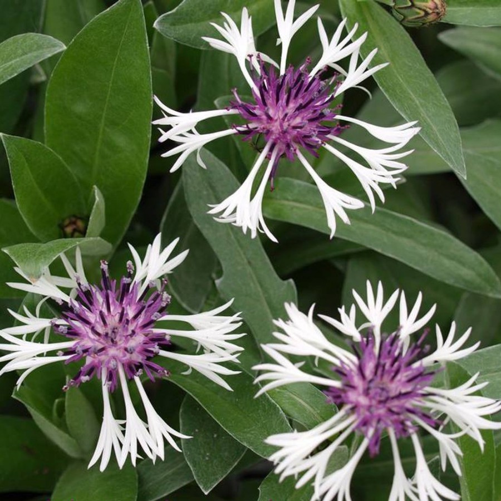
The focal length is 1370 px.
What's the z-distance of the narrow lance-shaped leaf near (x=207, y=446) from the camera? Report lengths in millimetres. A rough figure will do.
316
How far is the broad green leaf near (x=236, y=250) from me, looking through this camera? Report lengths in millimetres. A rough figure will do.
338
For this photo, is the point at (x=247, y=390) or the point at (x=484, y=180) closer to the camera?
point at (x=247, y=390)
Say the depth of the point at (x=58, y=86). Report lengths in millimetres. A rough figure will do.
328
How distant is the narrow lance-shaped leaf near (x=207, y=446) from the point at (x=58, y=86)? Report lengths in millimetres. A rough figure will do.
93
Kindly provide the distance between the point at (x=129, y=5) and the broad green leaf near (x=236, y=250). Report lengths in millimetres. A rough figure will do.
65
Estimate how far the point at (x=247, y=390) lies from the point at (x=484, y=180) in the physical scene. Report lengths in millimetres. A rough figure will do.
100
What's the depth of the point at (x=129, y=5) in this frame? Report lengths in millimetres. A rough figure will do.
316
